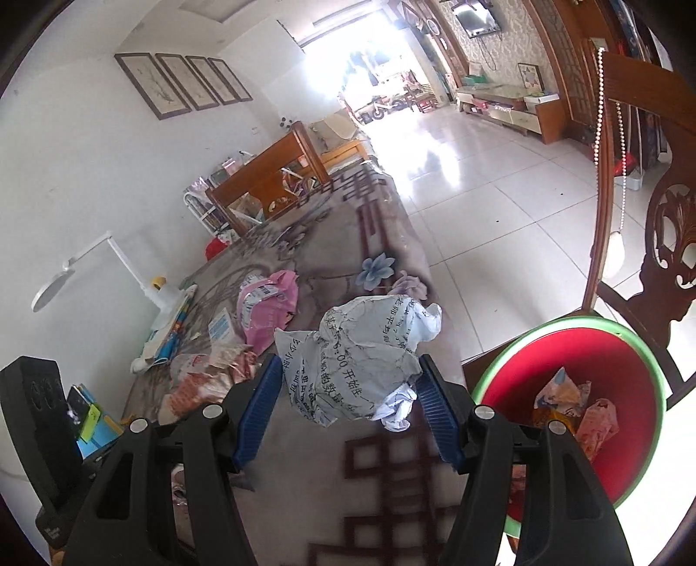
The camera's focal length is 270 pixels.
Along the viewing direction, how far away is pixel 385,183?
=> ~0.550m
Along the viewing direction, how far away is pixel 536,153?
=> ~1.513m
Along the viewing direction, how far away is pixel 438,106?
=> ~3.653m
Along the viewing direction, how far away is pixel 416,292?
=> ~0.294m
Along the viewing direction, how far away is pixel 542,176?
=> ~1.335m
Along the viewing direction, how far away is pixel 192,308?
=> ~0.675m
